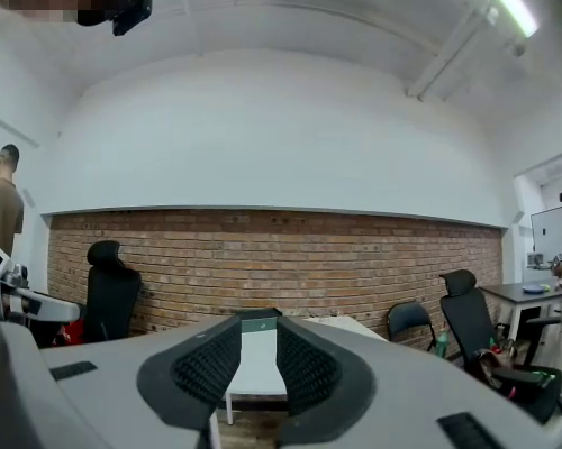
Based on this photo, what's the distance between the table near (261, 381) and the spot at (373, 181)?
128.3 cm
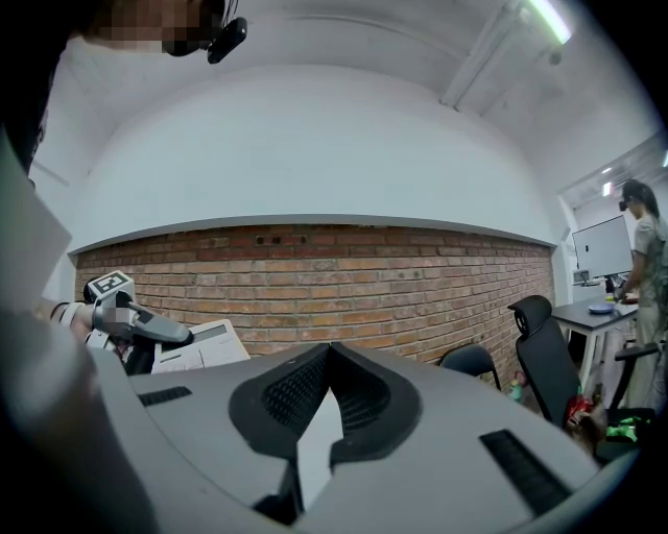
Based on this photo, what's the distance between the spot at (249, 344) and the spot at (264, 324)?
11.5 cm
